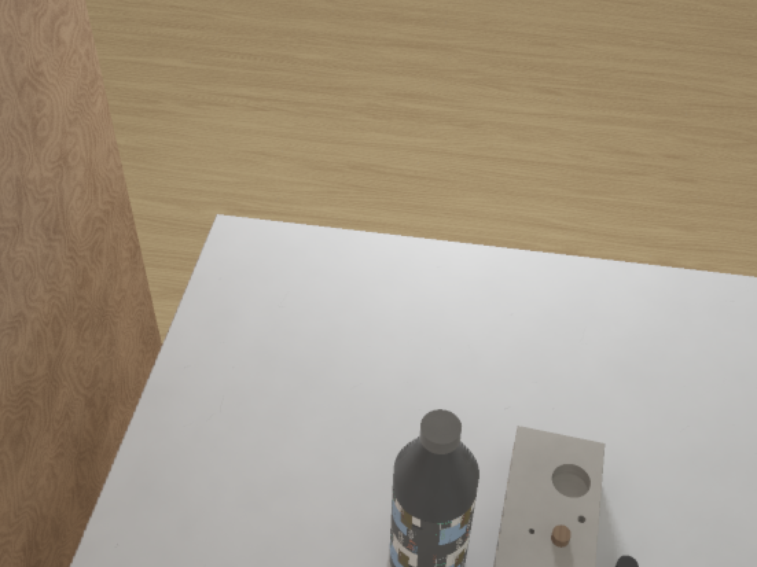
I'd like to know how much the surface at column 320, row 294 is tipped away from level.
Around 0°.
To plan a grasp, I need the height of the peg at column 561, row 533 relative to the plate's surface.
Around 0.9 cm.
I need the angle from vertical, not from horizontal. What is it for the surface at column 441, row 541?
Around 0°.
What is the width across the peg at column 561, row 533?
Around 1.5 cm.
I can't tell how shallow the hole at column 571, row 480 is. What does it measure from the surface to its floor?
Around 1.5 cm.
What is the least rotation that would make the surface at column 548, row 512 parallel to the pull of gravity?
Around 90°.
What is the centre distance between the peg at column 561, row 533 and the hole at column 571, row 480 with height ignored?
Around 5.8 cm.
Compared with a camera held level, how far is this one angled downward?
Around 46°.
